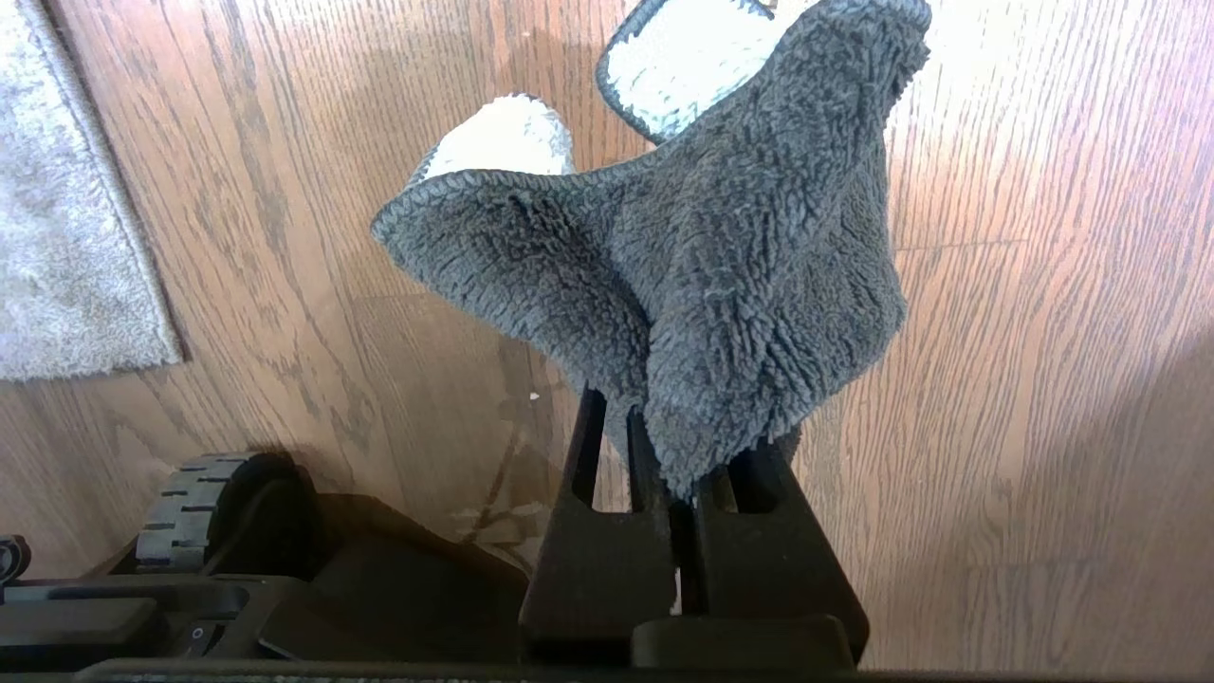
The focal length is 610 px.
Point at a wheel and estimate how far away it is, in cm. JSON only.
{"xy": [209, 491], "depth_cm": 44.0}
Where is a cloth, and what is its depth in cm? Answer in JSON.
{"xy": [86, 325], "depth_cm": 46.5}
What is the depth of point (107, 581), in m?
0.39
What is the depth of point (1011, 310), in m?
0.47
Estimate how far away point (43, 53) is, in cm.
39.8
